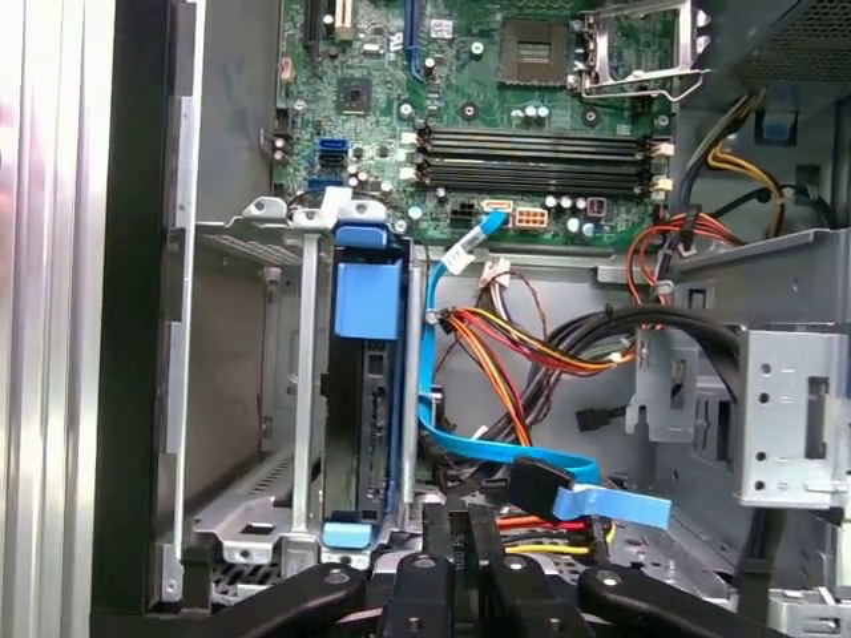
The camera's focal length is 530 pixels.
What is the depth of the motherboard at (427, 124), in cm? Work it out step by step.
Real size ≈ 24.3 cm
Opposite edges: (277, 124), (672, 124)
Size in the image = 672 - 277 = 395 px
Depth = focal length · real size / size in the image = 530 · 24.3 / 395 = 32.6 cm
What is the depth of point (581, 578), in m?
0.10
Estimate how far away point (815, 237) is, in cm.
19.2
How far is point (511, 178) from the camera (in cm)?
31.9
